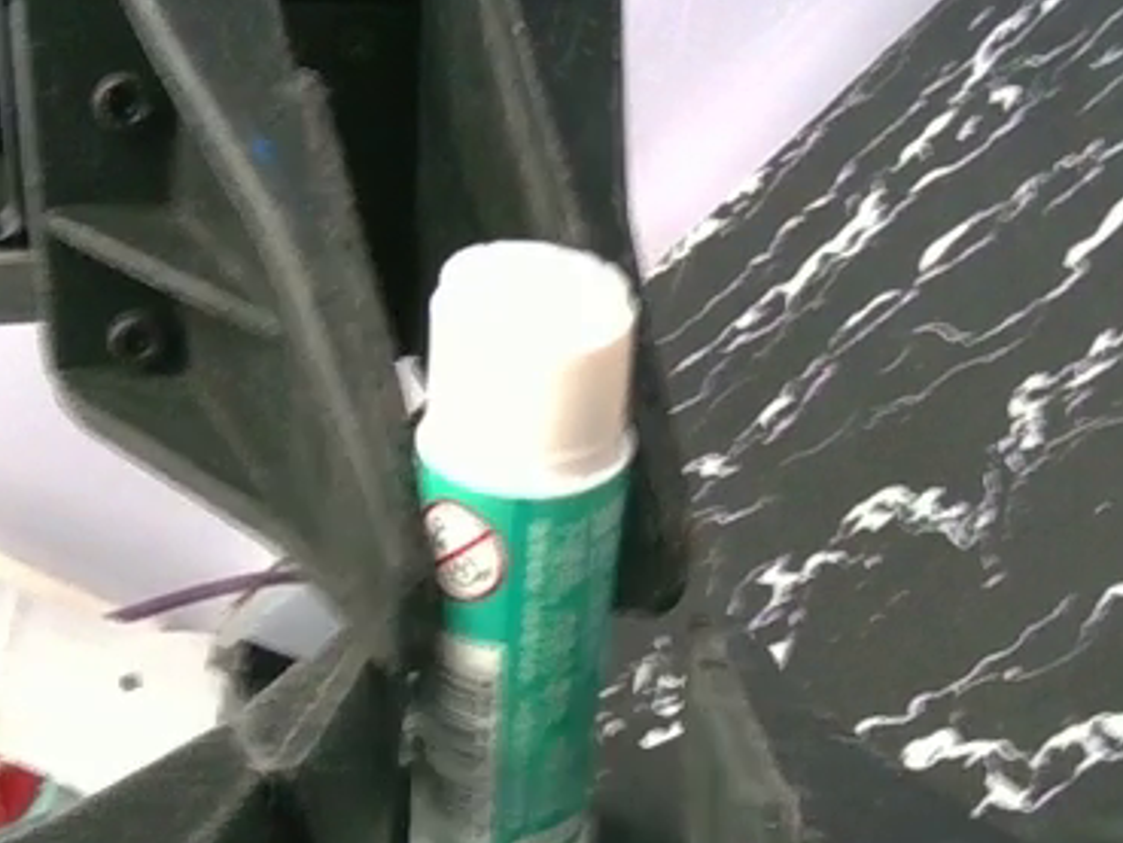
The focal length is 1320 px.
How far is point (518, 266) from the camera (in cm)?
11.3
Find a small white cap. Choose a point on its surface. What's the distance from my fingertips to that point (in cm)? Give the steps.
Where the fingertips would meet: pixel (537, 639), depth ≈ 14.9 cm
Small white cap: pixel (528, 314), depth ≈ 11.0 cm
Forward = object depth − fingertip depth = 11.0 − 14.9 = -3.9 cm
Right of the fingertips ≈ 0.1 cm
Down from the fingertips ≈ -3.1 cm
Total distance = √(forward² + right² + down²) = √((-3.9)² + 0.1² + (-3.1)²) = 5.0 cm
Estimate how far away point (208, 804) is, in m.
0.088
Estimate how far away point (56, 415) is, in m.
0.778
